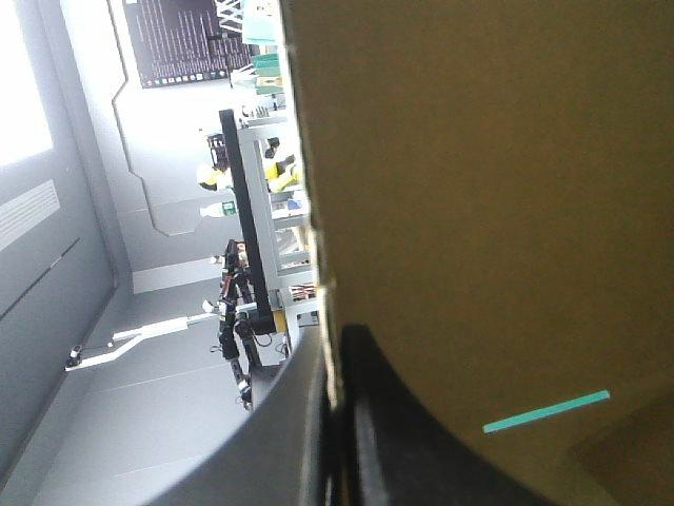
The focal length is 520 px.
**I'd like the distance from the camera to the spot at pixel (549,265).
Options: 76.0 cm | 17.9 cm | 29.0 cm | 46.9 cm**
17.9 cm

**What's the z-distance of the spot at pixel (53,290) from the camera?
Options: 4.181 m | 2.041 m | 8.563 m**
4.181 m

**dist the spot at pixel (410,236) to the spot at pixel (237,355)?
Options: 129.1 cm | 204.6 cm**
204.6 cm

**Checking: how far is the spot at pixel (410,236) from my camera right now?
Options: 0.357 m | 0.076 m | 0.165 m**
0.165 m

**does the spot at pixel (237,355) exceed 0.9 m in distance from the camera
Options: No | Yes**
Yes

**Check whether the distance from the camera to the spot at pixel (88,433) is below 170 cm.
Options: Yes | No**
No

